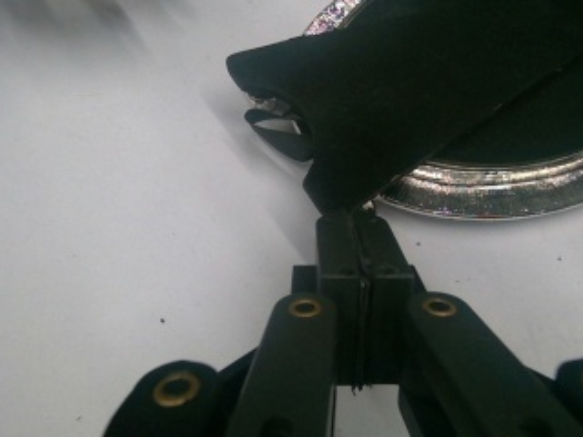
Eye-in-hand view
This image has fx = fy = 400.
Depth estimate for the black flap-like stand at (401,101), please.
12.8 centimetres
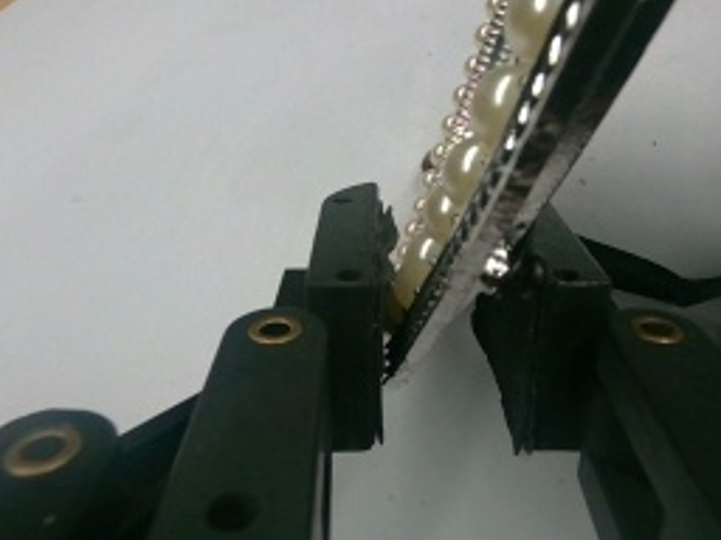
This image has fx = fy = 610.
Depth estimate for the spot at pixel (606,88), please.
6.0 centimetres
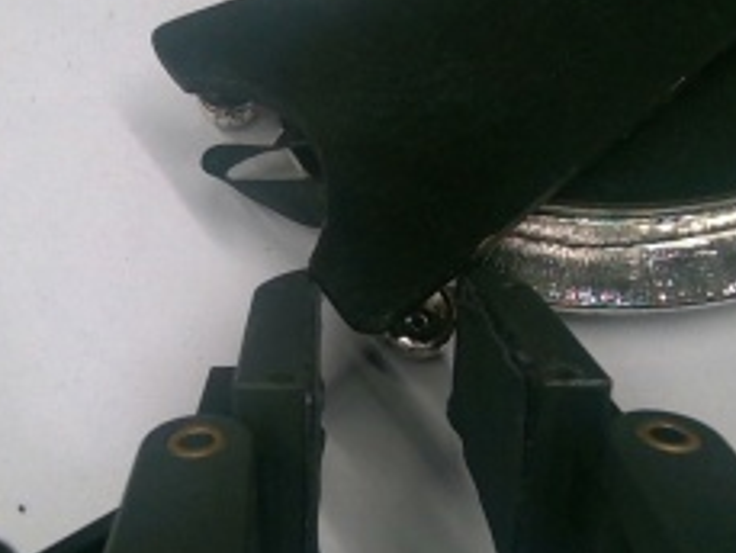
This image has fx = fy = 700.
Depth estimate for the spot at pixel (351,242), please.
9.5 centimetres
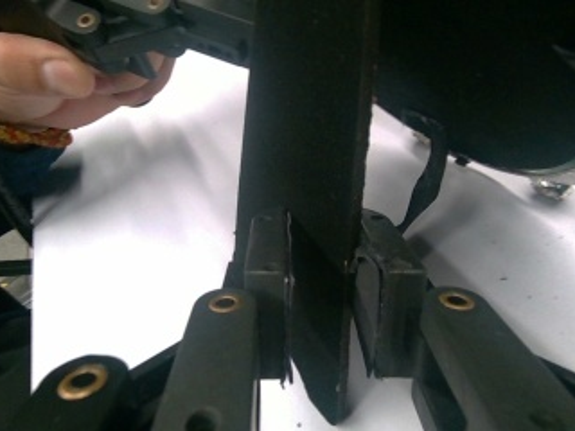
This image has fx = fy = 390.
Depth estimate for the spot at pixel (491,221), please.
14.8 centimetres
